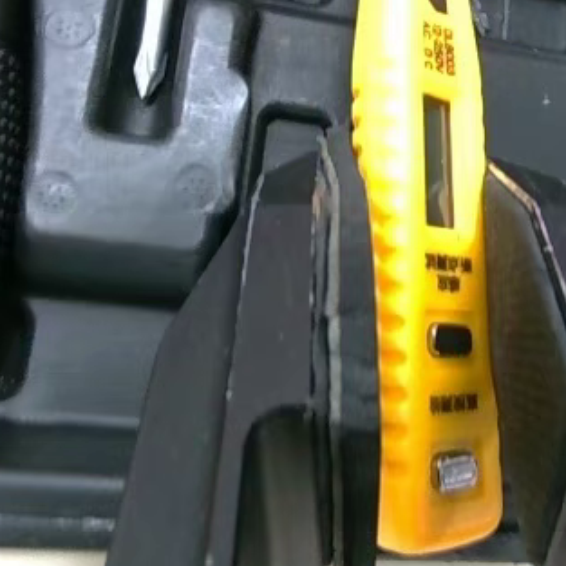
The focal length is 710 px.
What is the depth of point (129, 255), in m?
0.097
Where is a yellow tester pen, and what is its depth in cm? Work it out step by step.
Position in the image: (416, 111)
Endpoints: (357, 155), (484, 147)
Span in pixels = √((484 - 357)² + (155 - 147)²) = 127 px
Real span ≈ 1.7 cm
Distance = focal length · real span / span in pixels = 710 · 1.7 / 127 = 9.5 cm
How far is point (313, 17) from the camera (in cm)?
11.2
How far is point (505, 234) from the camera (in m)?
0.081
